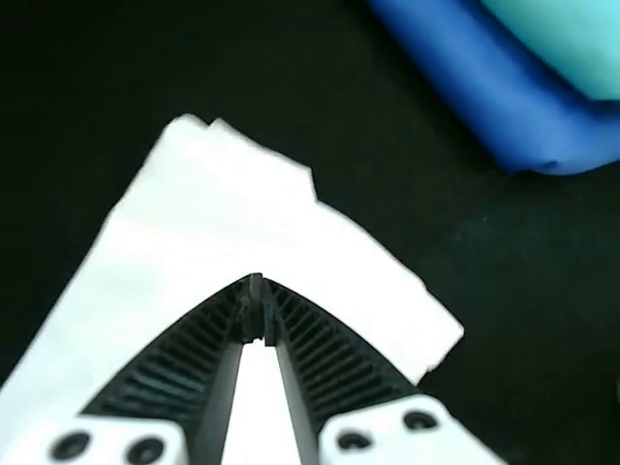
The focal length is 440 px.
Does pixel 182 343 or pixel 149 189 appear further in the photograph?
pixel 149 189

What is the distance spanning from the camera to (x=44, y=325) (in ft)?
0.66

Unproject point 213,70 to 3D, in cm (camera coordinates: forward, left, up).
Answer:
(20.2, 3.9, 7.1)

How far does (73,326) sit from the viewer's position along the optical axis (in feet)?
0.66

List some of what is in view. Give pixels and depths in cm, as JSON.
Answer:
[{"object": "white shirt", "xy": [242, 224], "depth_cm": 19.8}]

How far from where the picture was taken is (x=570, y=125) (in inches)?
7.36

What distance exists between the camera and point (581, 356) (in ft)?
0.61

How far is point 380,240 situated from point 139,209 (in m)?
0.11

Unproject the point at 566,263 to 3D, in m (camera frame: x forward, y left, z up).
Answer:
(0.190, -0.115, -0.016)

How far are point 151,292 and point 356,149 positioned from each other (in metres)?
0.11

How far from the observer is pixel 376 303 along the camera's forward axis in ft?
0.63

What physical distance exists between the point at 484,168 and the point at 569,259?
53mm

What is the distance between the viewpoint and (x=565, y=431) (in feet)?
0.60

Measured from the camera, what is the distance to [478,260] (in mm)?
191

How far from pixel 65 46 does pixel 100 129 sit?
0.04 metres

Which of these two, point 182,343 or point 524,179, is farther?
point 524,179

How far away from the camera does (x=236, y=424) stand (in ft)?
0.62
